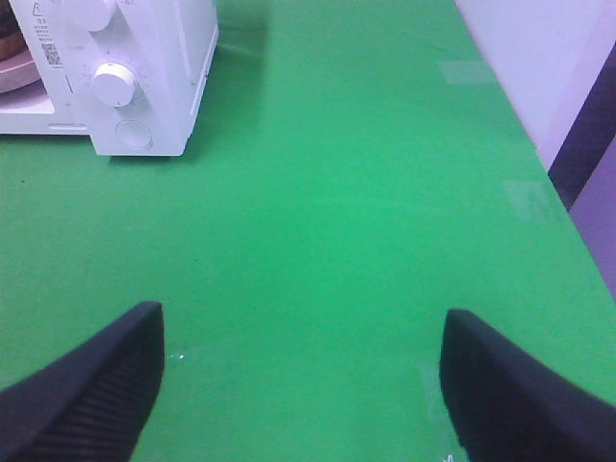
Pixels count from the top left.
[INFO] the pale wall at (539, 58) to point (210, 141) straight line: 39.1 centimeters
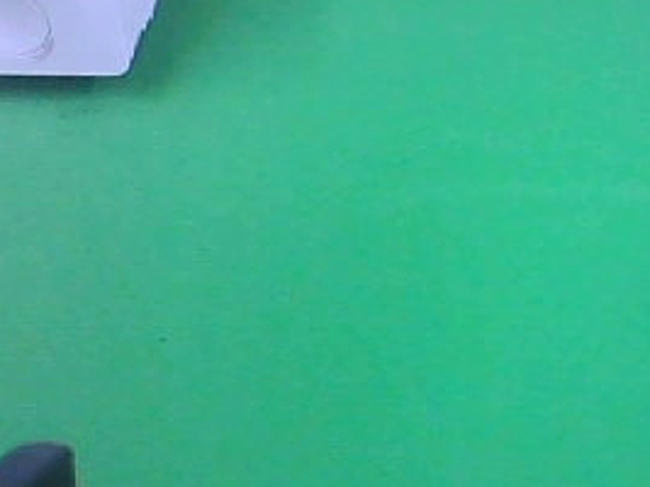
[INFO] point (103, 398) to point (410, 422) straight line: 10.6 centimeters
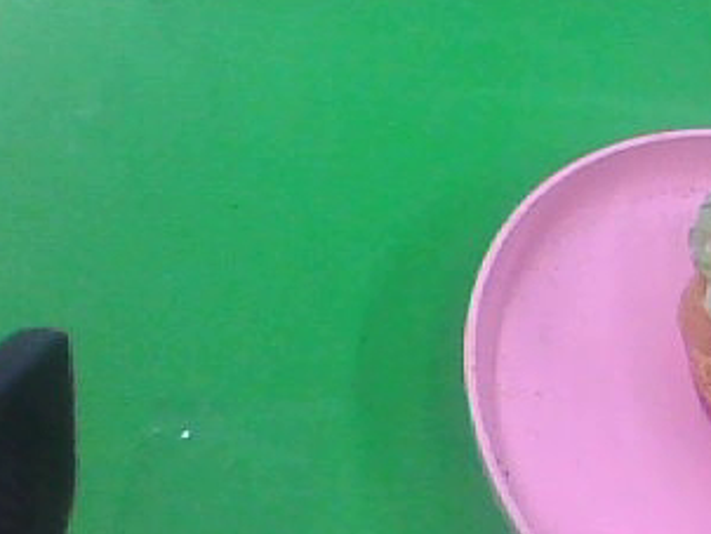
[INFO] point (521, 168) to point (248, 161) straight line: 10.5 centimeters
